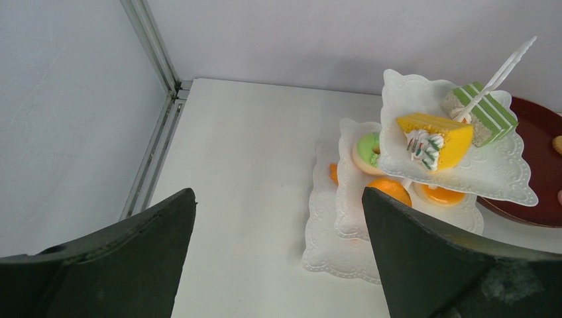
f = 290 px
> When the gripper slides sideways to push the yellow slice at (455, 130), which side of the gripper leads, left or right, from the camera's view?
right
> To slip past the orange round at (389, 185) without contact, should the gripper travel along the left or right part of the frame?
left
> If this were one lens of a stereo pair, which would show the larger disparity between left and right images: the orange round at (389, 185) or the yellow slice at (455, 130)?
the yellow slice
